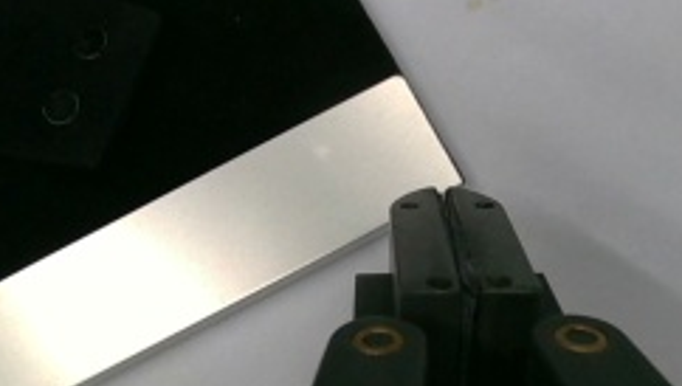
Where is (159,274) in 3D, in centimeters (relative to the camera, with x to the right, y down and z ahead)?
(-4.0, 1.8, 14.1)

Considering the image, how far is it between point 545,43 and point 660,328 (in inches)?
2.65

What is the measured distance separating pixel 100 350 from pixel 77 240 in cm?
2.6

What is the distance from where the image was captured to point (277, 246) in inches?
5.44

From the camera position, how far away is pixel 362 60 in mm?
144

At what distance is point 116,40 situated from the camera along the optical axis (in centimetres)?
15.3

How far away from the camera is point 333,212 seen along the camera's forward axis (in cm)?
13.8

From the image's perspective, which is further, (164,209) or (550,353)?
(164,209)

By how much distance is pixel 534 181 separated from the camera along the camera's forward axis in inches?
5.17

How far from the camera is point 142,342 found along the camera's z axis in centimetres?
13.8

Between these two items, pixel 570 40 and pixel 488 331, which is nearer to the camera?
pixel 488 331

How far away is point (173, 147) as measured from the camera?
5.79 inches

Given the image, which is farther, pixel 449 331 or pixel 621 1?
pixel 621 1

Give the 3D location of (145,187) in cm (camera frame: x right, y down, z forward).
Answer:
(-4.5, -0.1, 14.6)

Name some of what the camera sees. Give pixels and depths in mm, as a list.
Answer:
- panel (7, 139): 152 mm

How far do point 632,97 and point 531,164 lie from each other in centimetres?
2.8

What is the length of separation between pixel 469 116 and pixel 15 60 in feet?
0.36

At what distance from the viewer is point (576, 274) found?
0.12m
